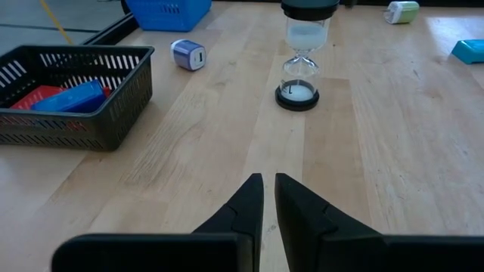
Give the along-axis distance from the fingertip plane to the hourglass at 303,57. I need it in metres.
Answer: 0.147 metres
Should the hand be moved left or right to match up with the hourglass at 303,57?
Answer: Right
How would you describe where the black bin at 68,94 is, relative to the fingers, on all three gripper axes? I need it in metres.
Answer: Left 0.176 metres, up 0.016 metres, forward 0.132 metres
Seen from my wrist camera, is the hourglass at 303,57 above or below my line, and how far? I need it in metres.
Answer: Up 0.049 metres
